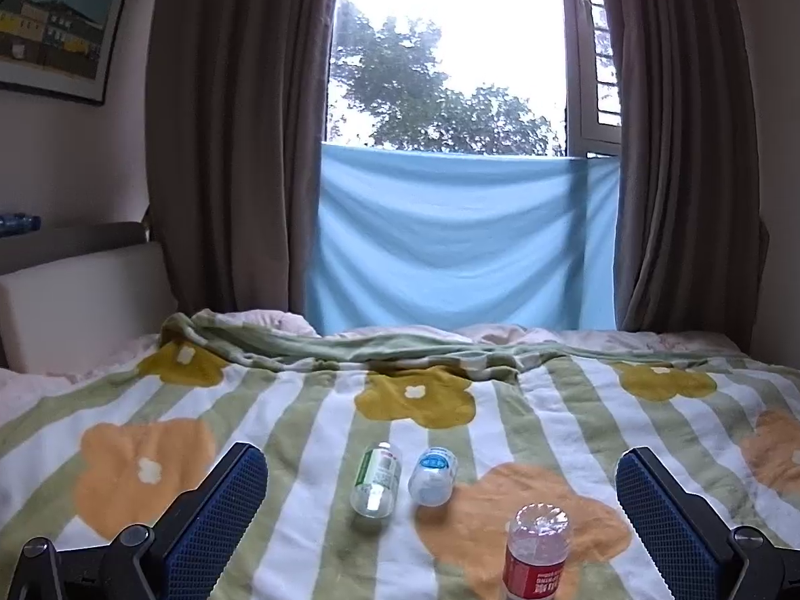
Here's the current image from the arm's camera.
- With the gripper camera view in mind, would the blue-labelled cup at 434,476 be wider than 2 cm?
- Yes
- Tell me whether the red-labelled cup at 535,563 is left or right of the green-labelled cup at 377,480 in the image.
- Right
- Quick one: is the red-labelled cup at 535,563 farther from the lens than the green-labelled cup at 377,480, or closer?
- Closer
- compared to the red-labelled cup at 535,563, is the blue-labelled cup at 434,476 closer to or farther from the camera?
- Farther
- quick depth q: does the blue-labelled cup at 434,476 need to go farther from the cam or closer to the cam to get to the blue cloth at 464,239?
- Farther
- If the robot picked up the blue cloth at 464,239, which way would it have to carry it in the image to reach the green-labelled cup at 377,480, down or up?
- Down
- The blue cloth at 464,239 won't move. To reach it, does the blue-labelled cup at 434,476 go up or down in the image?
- Up
